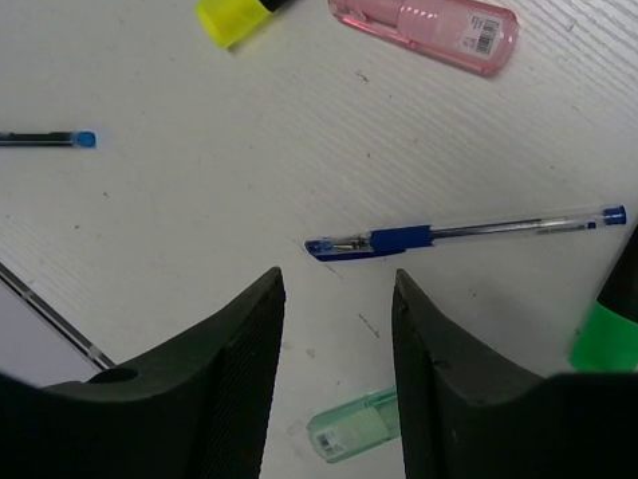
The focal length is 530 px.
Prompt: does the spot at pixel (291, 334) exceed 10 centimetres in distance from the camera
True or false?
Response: true

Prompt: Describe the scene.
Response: A robot gripper with two dark fingers is over a pale, marked surface. A clear pen with a blue grip lies near the middle, with part of another pen at the left edge. Around them are partly visible pink and green translucent items, plus a yellow-and-black object and a green-and-black one.

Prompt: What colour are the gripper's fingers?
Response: Black.

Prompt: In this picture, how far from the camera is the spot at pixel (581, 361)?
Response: 22.6 centimetres

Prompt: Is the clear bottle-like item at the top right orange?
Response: No, it's pink.

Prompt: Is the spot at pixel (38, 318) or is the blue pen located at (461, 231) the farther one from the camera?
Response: the spot at pixel (38, 318)

